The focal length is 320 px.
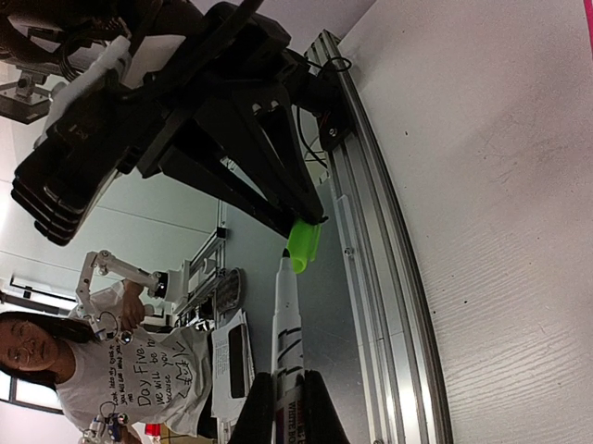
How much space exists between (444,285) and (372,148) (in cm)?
22.0

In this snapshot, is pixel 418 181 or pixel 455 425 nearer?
pixel 455 425

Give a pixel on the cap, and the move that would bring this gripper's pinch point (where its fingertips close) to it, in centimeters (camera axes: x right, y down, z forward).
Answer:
(302, 245), offset (0.4, -4.1, 5.5)

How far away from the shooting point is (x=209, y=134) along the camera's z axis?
13.3 cm

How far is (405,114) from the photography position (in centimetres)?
39.4

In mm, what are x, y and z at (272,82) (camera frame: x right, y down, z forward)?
(-9, -75, 159)

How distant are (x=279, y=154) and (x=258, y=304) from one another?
483 millimetres

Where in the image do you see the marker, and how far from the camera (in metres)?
(285, 334), 0.101 metres

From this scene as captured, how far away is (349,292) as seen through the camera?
398mm

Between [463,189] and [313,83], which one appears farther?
[313,83]

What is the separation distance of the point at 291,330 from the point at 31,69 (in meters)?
0.809

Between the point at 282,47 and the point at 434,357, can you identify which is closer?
the point at 282,47

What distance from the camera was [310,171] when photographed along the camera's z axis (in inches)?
21.64

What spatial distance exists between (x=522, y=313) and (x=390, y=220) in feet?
0.625

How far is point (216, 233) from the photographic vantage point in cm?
84.1

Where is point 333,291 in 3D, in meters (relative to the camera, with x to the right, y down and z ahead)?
(0.060, 0.095, 0.429)

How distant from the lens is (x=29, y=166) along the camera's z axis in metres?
0.063

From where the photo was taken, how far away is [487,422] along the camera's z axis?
208mm

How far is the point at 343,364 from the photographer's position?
374 mm
